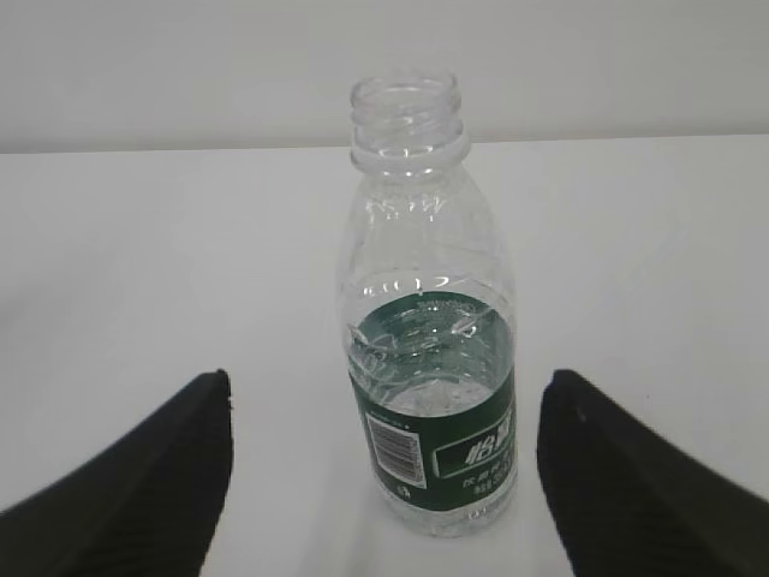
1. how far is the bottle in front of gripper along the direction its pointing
5.8 cm
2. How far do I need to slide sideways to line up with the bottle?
right: 1.4 cm
